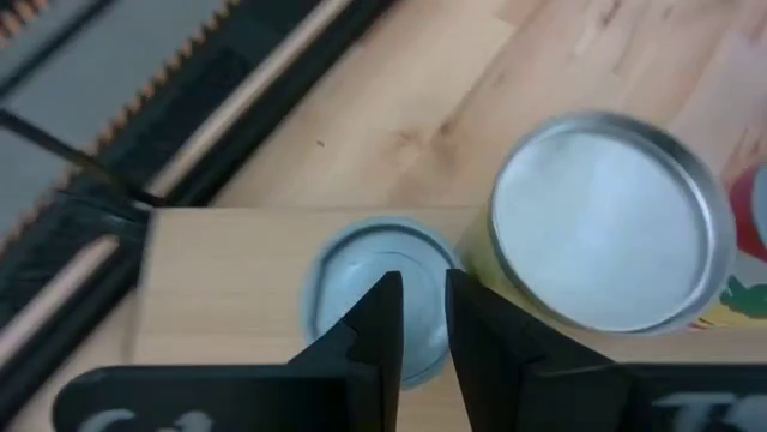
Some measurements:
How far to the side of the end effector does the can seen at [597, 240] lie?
Something like 5.0 cm to the right.
